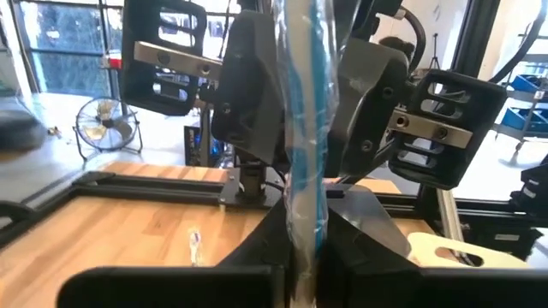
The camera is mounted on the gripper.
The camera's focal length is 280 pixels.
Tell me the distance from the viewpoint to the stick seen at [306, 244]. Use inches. 3.0 in.
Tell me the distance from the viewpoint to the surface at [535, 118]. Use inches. 133.2 in.
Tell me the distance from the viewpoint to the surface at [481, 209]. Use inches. 23.4 in.
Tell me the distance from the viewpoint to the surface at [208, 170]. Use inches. 28.7 in.
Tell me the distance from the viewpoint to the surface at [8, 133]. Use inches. 125.4 in.
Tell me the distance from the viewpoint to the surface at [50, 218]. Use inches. 19.4 in.
